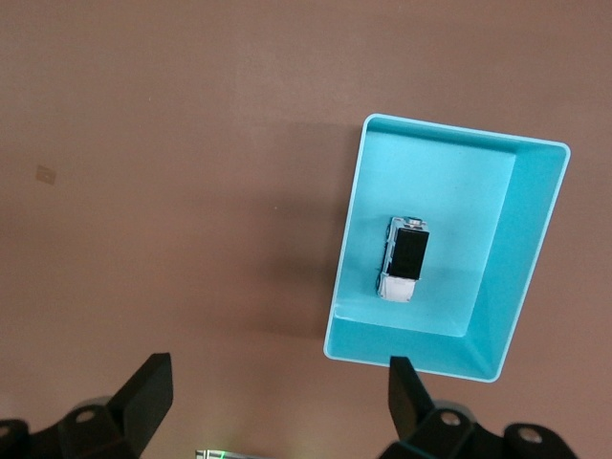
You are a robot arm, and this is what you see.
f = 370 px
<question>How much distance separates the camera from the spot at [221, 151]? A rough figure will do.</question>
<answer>54 cm</answer>
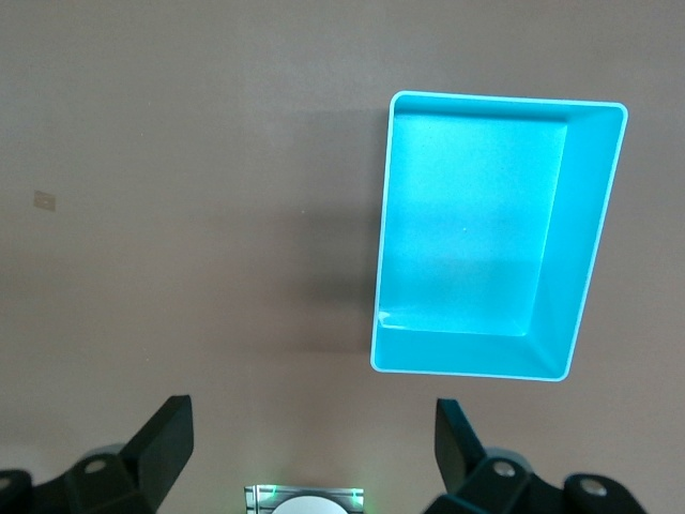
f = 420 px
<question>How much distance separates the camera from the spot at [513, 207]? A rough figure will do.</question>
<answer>54 cm</answer>
